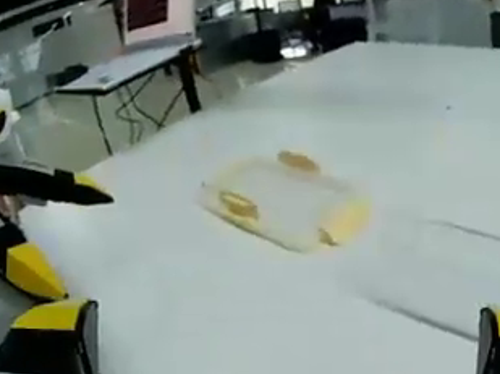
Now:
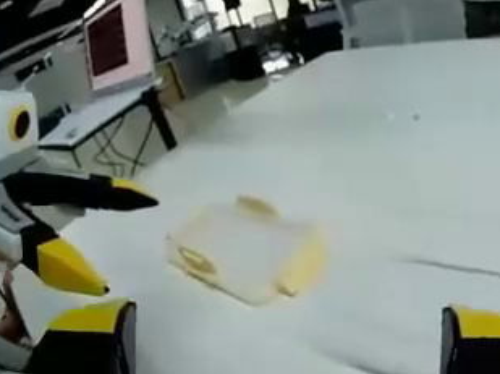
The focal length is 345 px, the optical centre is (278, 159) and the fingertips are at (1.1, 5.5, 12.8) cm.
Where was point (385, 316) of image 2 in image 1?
[426, 271]
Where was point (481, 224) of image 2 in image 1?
out of view
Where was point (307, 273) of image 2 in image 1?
[350, 227]
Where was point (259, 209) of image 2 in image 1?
[301, 166]
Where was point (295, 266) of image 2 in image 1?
[337, 220]
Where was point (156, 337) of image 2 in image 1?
[189, 271]
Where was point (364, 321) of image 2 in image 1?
[406, 273]
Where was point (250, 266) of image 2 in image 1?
[291, 215]
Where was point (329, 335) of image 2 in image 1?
[371, 283]
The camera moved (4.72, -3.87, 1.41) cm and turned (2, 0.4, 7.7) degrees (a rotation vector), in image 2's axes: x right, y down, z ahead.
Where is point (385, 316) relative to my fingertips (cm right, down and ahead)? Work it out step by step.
In image 1: (426, 271)
Lens distortion: too large to triangulate
Depth by eye ≈ 23.4 cm
Right of the camera ≈ 8.2 cm
Down from the camera ≈ 11.9 cm
From the fingertips = (right, down, depth) − fingertips = (8.2, 11.9, 23.4) − (1.1, 5.5, 12.8) = (7.1, 6.4, 10.6) cm
Between the fingers? no
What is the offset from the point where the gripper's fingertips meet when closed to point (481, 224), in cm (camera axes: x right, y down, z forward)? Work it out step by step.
In image 1: out of view, so can't triangulate
Depth by eye ≈ 28.0 cm
Right of the camera ≈ 19.1 cm
Down from the camera ≈ 6.1 cm
From the fingertips = (right, down, depth) − fingertips = (19.1, 6.1, 28.0) − (1.1, 5.5, 12.8) = (18.0, 0.6, 15.2) cm
Between the fingers? no
